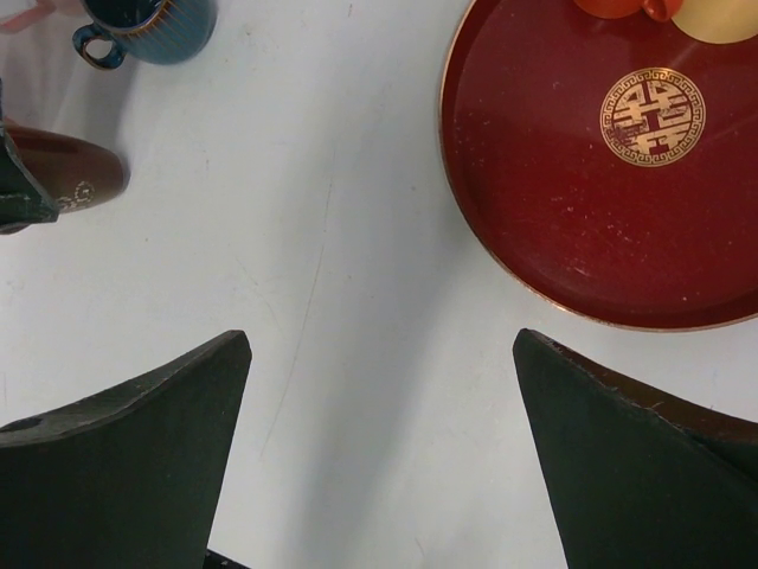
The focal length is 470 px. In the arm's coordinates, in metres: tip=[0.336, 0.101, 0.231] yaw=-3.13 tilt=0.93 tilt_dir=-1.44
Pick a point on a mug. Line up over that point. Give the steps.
Mug: at (164, 32)
Where the gripper would land: (427, 316)
Gap right in the picture ≈ -0.188 m
Gap up in the picture ≈ 0.212 m
Picture right, in the arm's axes = (cos(yaw), sin(yaw)) = (cos(-3.13), sin(-3.13)) = (-1.000, -0.012)
Picture up, in the arm's axes = (-sin(yaw), cos(yaw)) = (0.012, -1.000)
Move = gap right * picture right + gap up * picture up = -0.188 * (-1.000, -0.012) + 0.212 * (0.012, -1.000) = (0.191, -0.210) m
New position = tip + move = (0.336, 0.101) + (0.191, -0.210) = (0.527, -0.109) m
Length of the move = sqrt(0.191^2 + (-0.210)^2) = 0.284 m
Lined up before moving (within 0.02 m)? 0.284 >= 0.02, so no
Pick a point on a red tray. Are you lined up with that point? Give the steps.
Red tray: at (601, 136)
Where the gripper would land: (427, 316)
Gap right in the picture ≈ 0.129 m
Gap up in the picture ≈ 0.131 m
Picture right, in the arm's axes = (cos(yaw), sin(yaw)) = (cos(-3.13), sin(-3.13)) = (-1.000, -0.012)
Picture up, in the arm's axes = (-sin(yaw), cos(yaw)) = (0.012, -1.000)
Move = gap right * picture right + gap up * picture up = 0.129 * (-1.000, -0.012) + 0.131 * (0.012, -1.000) = (-0.127, -0.133) m
New position = tip + move = (0.336, 0.101) + (-0.127, -0.133) = (0.209, -0.032) m
Length of the move = sqrt((-0.127)^2 + (-0.133)^2) = 0.184 m
Lined up (within 0.02 m)? 0.184 >= 0.02, so no
